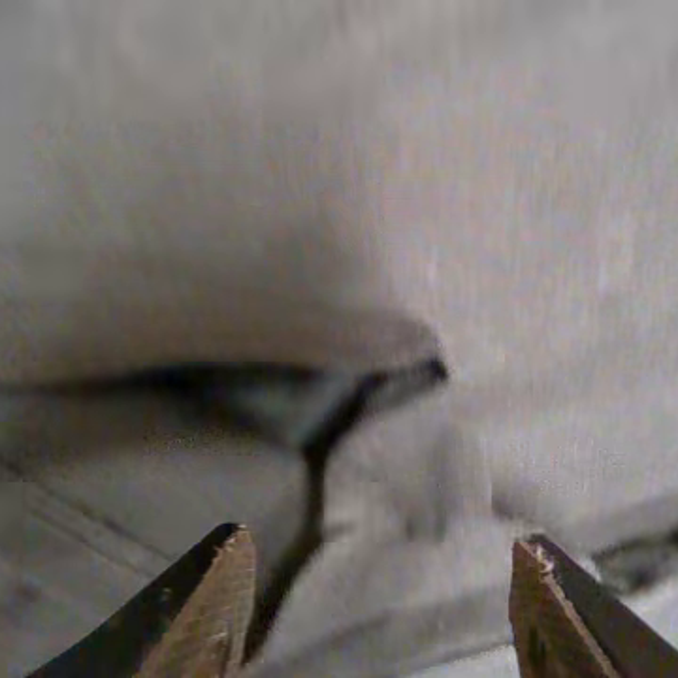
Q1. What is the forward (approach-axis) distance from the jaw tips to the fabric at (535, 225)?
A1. approx. 0.094 m

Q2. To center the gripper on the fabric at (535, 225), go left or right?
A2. right

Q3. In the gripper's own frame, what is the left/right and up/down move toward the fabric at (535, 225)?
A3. 0.041 m right, 0.027 m up

